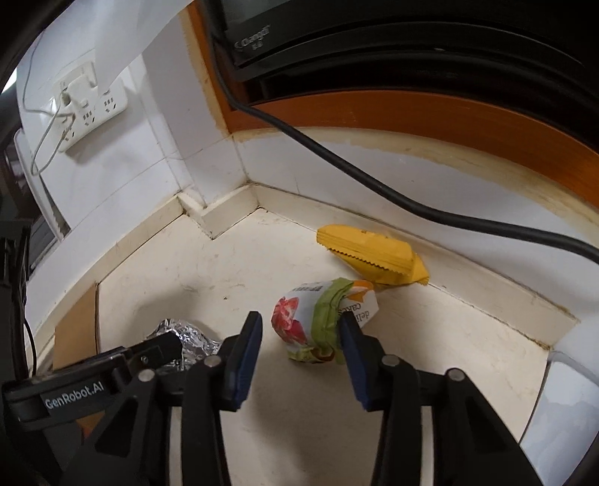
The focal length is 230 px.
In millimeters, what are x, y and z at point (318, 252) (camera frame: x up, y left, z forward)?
(3, -18, 227)

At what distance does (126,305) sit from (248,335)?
0.261 meters

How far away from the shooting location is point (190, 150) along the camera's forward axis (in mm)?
239

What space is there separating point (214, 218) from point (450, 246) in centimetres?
26.9

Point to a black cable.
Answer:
(374, 183)

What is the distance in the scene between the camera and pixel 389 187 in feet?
0.385

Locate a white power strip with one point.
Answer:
(90, 108)

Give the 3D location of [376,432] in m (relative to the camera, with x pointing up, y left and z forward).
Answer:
(-0.106, -0.045, 0.101)

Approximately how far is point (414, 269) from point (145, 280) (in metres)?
0.327

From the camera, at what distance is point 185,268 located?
26.4 cm

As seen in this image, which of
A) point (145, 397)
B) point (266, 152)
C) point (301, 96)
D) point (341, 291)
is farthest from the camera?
point (266, 152)

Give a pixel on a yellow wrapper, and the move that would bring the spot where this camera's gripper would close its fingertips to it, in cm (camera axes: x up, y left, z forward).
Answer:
[374, 258], offset (3.5, -4.3, 0.3)

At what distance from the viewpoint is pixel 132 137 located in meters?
0.272

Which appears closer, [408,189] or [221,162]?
[408,189]

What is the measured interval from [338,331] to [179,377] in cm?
7.8

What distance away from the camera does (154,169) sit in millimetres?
327

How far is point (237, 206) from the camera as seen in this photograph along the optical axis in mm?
300

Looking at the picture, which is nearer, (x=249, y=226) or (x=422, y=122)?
(x=422, y=122)

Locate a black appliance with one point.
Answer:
[337, 37]

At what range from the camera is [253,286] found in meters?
0.216

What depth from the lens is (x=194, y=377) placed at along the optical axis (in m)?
0.065
